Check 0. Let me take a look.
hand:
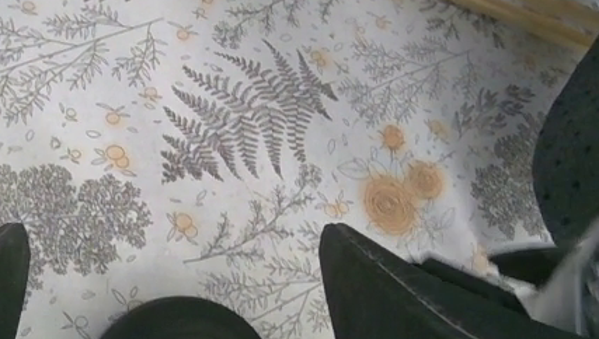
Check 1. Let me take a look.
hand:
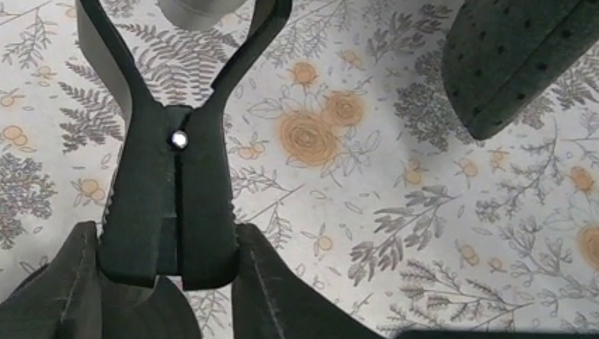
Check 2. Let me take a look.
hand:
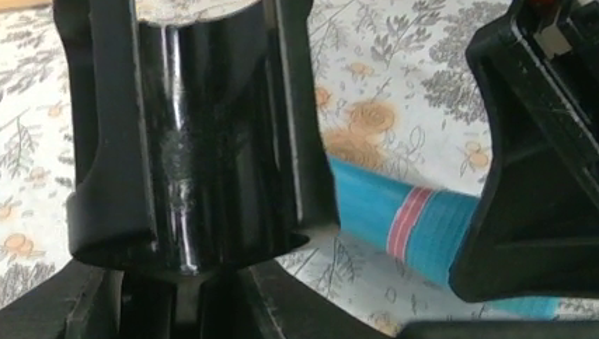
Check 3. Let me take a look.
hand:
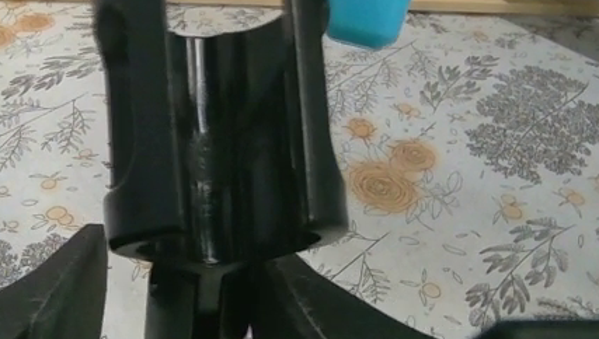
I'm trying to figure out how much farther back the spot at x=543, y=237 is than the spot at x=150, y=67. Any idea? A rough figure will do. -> Around 289 mm.
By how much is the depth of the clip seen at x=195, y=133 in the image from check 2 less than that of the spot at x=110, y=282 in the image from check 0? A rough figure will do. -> 241 mm.
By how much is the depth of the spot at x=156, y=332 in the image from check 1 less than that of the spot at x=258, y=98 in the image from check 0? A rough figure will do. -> 114 mm.
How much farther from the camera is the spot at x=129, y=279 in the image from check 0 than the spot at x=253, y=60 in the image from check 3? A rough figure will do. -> 234 mm.
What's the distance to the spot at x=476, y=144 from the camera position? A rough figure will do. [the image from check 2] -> Around 387 mm.
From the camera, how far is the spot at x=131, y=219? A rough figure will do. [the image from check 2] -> Around 78 mm.
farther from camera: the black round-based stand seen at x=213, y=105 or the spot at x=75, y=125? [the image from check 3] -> The spot at x=75, y=125.
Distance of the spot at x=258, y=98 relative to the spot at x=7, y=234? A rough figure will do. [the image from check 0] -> Around 311 mm.
